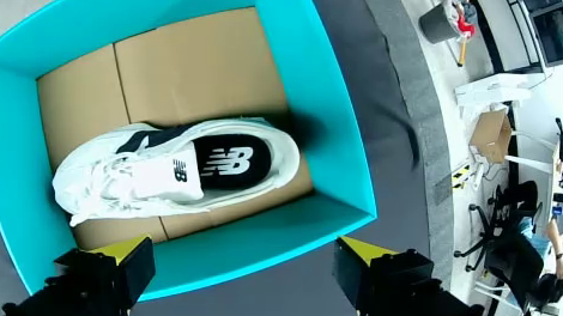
**how wide the white shoe @ (139, 170) is? I need it in inches. Format: JSON**
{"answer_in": 3.2}

**Do you think the white shoe @ (139, 170) or the shoebox @ (211, 32) is closer to the camera? Format: JSON**
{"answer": "white shoe"}

**Report the depth value at the insole @ (232, 162). I need it in inches. Format: JSON**
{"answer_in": 10.9}

**Length of the straight line joining the shoebox @ (211, 32) and the insole @ (232, 162)? I need it in inches. Format: JSON**
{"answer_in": 7.1}

